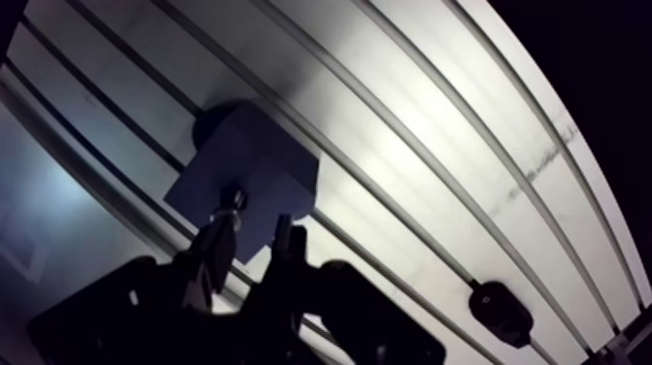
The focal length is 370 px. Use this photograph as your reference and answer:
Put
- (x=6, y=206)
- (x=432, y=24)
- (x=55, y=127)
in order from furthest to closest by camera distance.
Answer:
1. (x=6, y=206)
2. (x=55, y=127)
3. (x=432, y=24)

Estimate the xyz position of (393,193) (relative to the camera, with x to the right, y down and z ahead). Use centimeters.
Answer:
(5.9, 0.1, 30.6)

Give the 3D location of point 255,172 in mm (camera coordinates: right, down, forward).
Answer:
(-41, -13, 229)

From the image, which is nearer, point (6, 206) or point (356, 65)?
point (356, 65)

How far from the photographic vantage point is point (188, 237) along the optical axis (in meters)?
0.33

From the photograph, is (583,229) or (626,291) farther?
(626,291)

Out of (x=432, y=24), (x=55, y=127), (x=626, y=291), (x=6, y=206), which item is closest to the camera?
(x=432, y=24)

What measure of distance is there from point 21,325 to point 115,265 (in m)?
0.28

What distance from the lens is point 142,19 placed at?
0.25 metres

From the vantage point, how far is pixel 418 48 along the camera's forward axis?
0.26 meters

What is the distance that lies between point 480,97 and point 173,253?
0.31 meters

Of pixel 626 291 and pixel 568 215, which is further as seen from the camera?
pixel 626 291

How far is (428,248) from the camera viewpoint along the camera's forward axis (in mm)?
326

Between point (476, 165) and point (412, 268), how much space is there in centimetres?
11.2

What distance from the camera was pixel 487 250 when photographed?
32.5cm

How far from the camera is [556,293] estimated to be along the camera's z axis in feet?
1.13

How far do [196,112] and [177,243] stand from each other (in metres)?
0.13

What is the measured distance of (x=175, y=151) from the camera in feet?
0.98

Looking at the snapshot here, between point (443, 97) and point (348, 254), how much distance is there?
6.28 inches

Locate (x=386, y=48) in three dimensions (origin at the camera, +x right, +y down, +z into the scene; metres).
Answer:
(0.048, -0.107, 0.259)

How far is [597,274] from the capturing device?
0.33 m

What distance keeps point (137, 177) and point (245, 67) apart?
141mm

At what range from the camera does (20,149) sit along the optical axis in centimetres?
28.8
